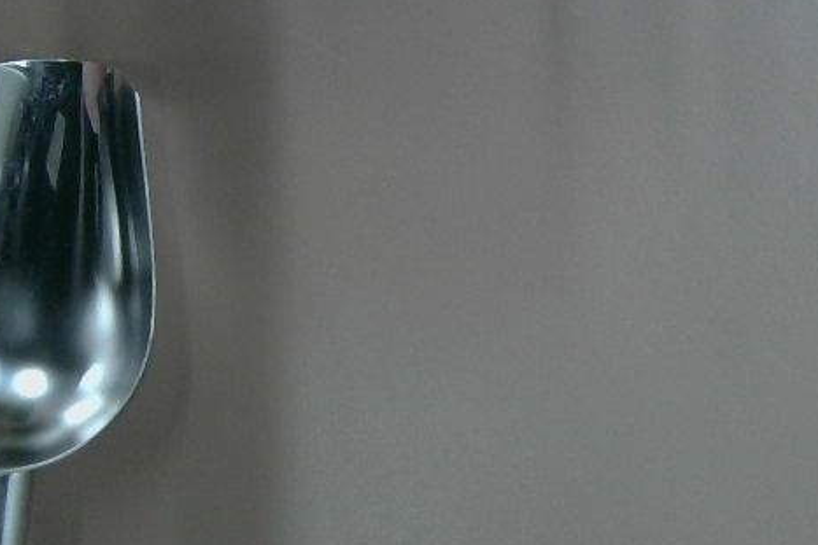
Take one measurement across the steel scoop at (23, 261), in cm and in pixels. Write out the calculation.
Real span ≈ 16.9 cm
Endpoints: (23, 60), (23, 542)
Span in the image = 542 - 60 = 482 px
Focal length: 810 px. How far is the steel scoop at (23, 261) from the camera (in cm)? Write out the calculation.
Depth = focal length × real span / span in the image = 810 × 16.9 / 482 = 28.4 cm
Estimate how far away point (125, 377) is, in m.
0.28
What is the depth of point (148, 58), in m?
0.31
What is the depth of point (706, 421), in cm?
32.6
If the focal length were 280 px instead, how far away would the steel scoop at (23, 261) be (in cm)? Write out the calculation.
Depth = focal length × real span / span in the image = 280 × 16.9 / 482 = 9.8 cm
